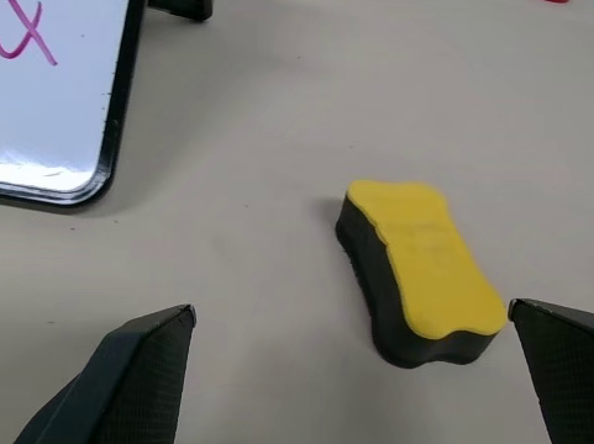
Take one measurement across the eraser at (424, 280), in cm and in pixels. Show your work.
Physical span ≈ 6.6 cm
Endpoints: (390, 182), (453, 363)
Apparent span = √((453 - 390)² + (363 - 182)²) = 192 px
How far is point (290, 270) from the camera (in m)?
0.168
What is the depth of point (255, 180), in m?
0.191
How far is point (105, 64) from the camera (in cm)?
15.7
